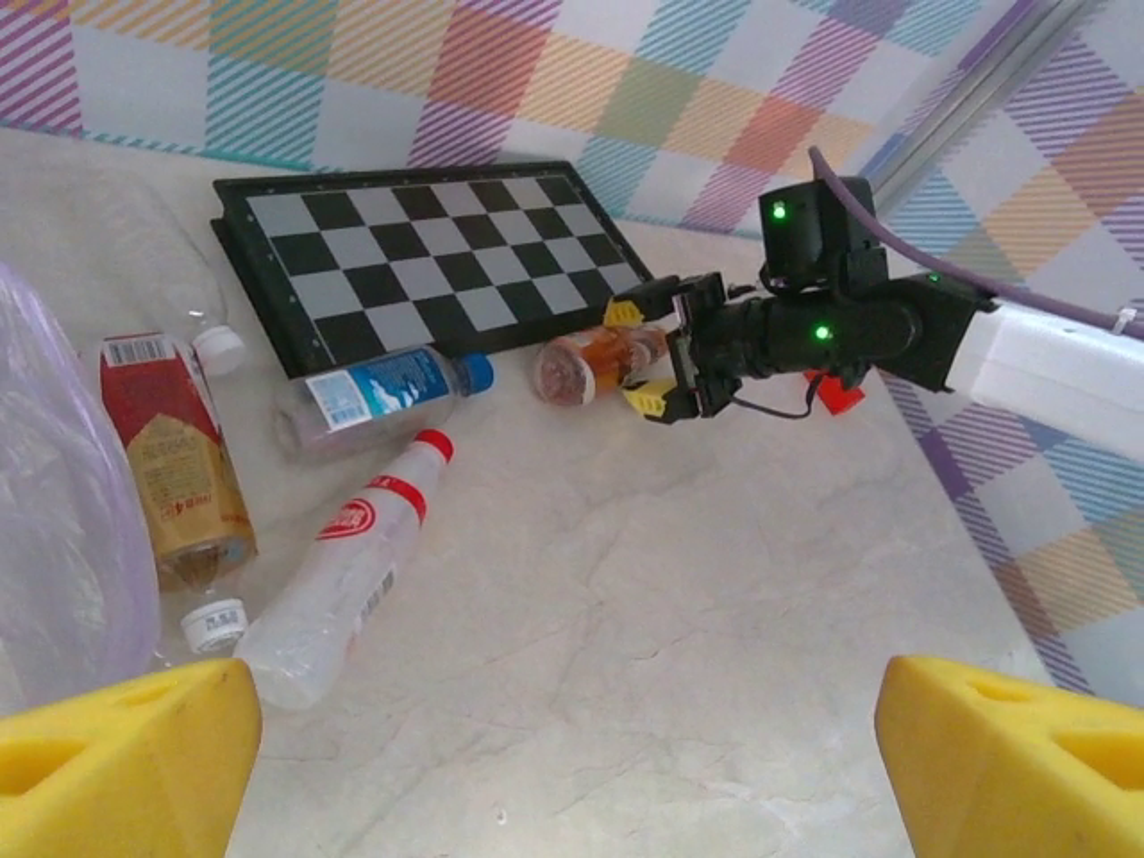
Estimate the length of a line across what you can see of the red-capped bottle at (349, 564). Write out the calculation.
Physical size ≈ 5.2 cm
Opposite edges: (313, 541), (389, 589)
Size in pixels = √((389 - 313)² + (589 - 541)²) = 90 px
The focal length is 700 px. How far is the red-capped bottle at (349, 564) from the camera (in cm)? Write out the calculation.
Distance from the camera = focal length × physical size / size in pixels = 700 × 5.2 / 90 = 40.4 cm
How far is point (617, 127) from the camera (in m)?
0.713
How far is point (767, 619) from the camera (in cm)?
57.5
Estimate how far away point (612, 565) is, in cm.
53.8
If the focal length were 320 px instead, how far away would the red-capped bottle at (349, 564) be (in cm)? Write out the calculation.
Distance from the camera = focal length × physical size / size in pixels = 320 × 5.2 / 90 = 18.5 cm
